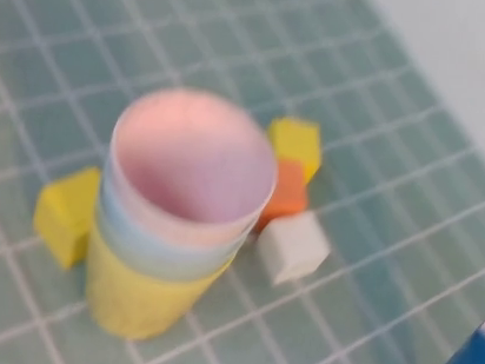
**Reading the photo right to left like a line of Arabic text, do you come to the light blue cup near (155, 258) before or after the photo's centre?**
after

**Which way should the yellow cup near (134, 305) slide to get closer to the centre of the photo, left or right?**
right

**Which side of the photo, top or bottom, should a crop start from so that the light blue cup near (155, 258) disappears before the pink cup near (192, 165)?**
bottom

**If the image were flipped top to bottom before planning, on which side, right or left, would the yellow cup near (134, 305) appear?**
left

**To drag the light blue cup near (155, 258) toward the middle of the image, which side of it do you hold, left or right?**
right

